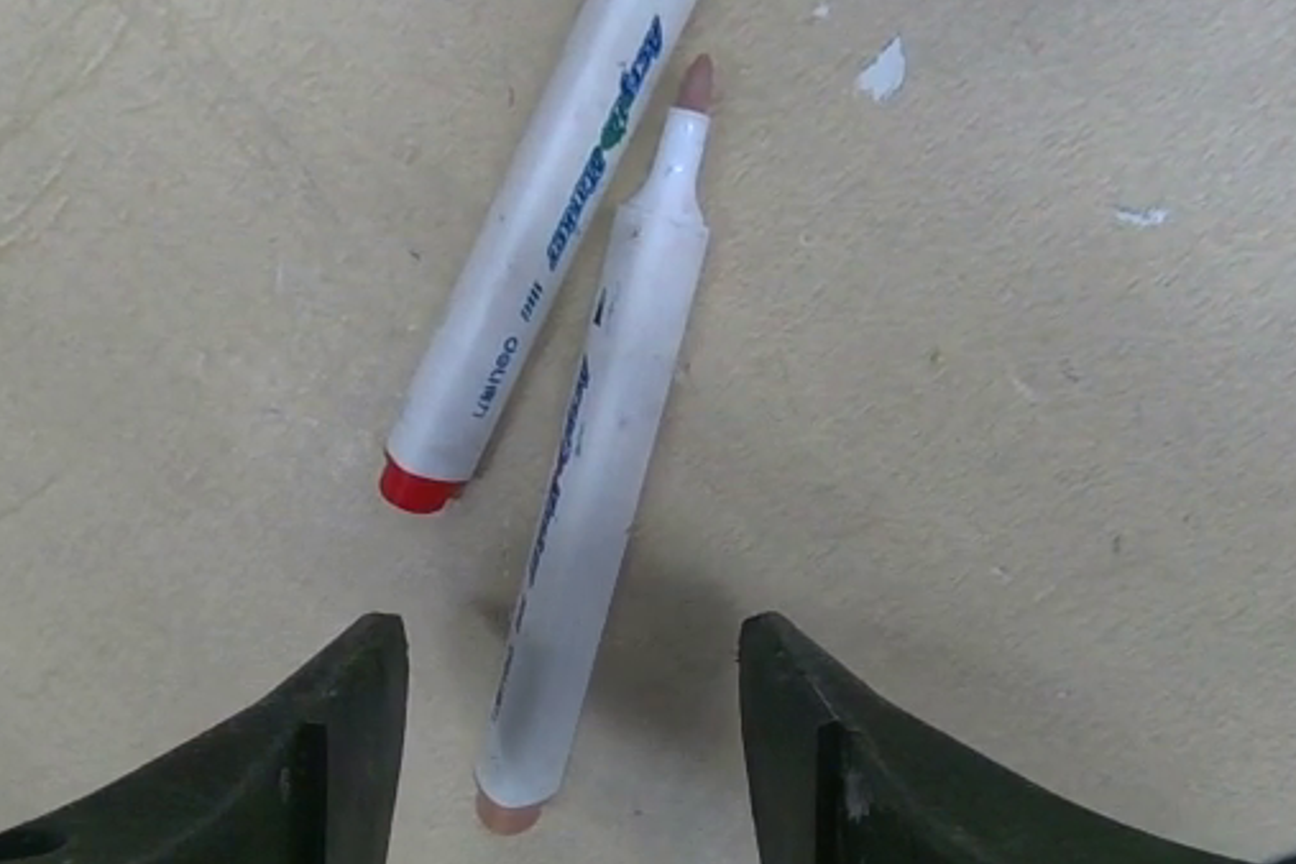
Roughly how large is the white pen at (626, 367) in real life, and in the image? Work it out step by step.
Actual span ≈ 11.5 cm
Edge pixels: (506, 831), (707, 57)
Apparent span = √((707 − 506)² + (831 − 57)²) = 800 px
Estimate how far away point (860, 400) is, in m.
0.150
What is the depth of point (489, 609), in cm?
16.8
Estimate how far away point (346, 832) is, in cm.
10.7
